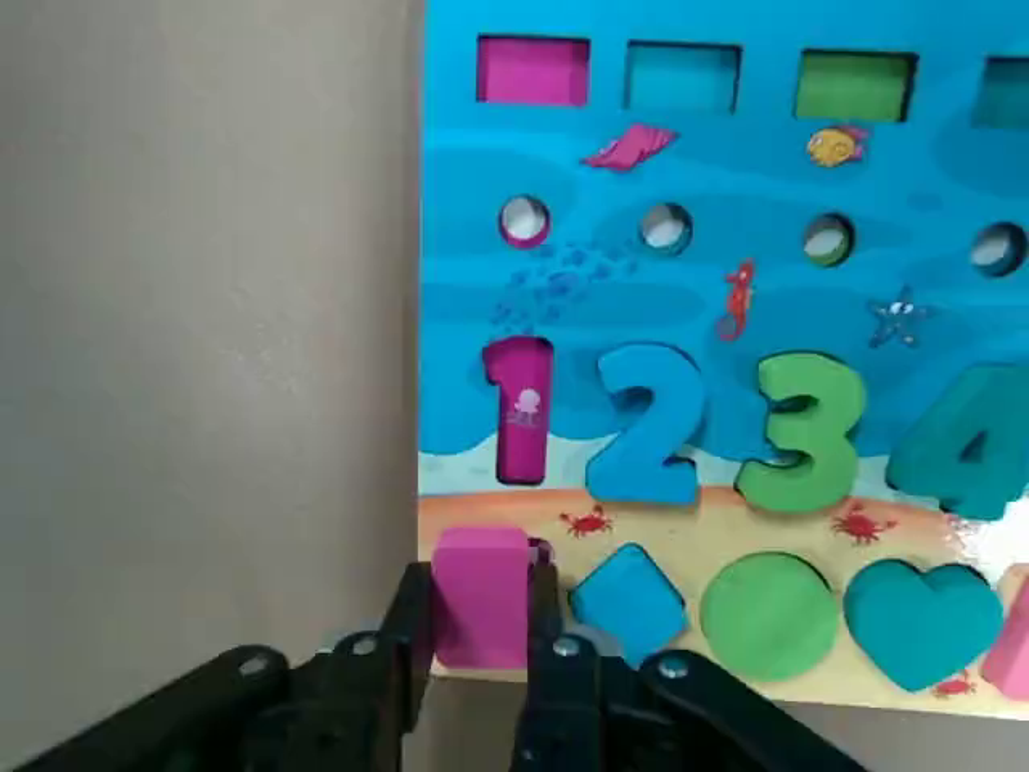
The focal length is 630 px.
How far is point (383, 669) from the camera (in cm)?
10.3
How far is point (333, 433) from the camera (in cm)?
16.8
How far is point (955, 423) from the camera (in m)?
0.15
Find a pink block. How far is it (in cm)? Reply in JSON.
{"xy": [481, 595], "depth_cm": 13.9}
